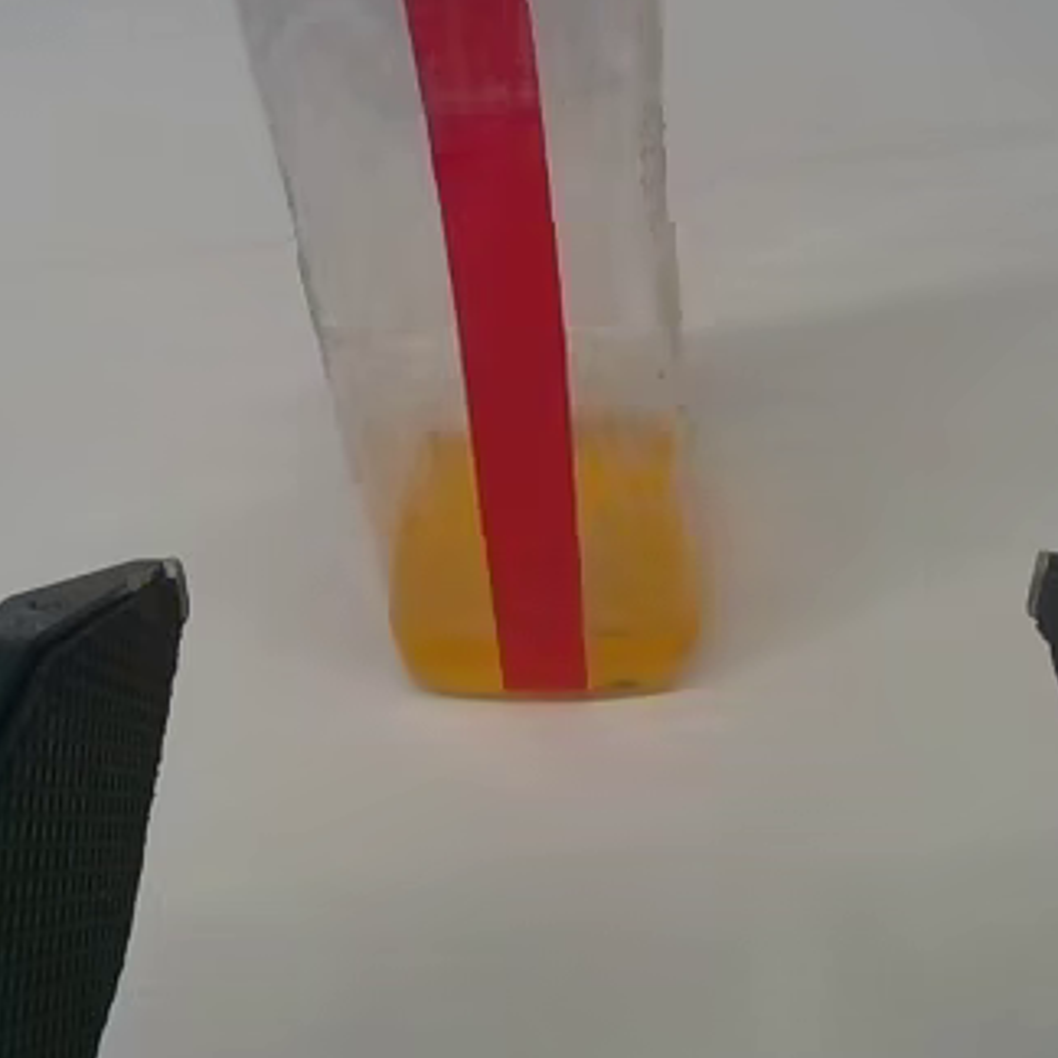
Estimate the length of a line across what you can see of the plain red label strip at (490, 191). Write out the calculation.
Physical size ≈ 1.2 cm
Edges: (437, 200), (550, 182)
Size in the image = √((550 - 437)² + (200 - 182)²) = 114 px
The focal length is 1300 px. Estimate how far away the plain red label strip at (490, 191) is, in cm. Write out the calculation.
Depth = focal length · physical size / size in the image = 1300 · 1.2 / 114 = 13.7 cm
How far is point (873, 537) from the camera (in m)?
0.193
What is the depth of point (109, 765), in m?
0.085
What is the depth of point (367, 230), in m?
0.144
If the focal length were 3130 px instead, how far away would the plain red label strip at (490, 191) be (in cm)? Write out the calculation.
Depth = focal length · physical size / size in the image = 3130 · 1.2 / 114 = 32.9 cm
